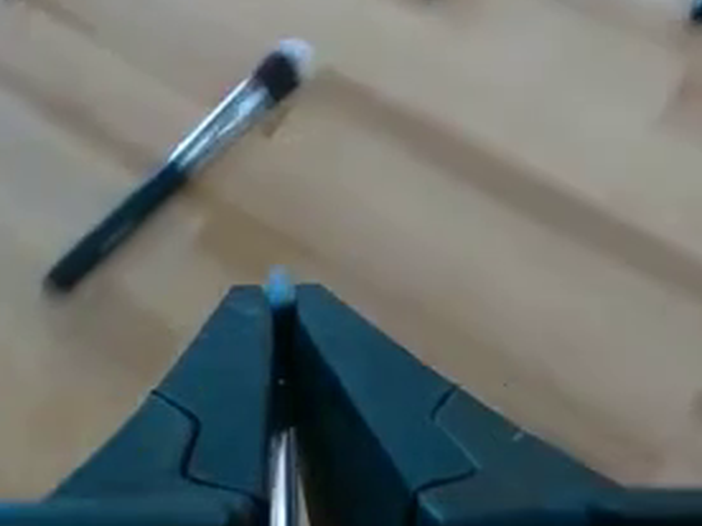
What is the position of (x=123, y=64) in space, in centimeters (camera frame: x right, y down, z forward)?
(-10.3, -9.0, 35.9)

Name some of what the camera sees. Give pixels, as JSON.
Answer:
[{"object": "thin stick", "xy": [278, 280]}]

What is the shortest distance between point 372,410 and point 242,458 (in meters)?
0.014

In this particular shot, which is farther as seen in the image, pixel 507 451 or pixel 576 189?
pixel 576 189

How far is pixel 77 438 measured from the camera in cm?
30.3

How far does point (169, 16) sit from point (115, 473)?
1.117 feet

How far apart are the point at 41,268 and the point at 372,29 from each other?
0.178 meters

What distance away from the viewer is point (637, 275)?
333mm

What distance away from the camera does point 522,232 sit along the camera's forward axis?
0.338 m

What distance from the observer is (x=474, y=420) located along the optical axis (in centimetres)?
7.4

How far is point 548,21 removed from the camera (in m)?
0.373

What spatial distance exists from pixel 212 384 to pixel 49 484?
0.825 ft

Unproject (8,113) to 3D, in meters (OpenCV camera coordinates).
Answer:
(-0.153, -0.067, 0.348)

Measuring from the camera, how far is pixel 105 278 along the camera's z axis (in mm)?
324

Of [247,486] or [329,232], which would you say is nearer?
[247,486]

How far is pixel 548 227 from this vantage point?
0.339 meters

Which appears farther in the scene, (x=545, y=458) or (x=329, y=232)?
(x=329, y=232)

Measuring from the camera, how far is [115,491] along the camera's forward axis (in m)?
0.058
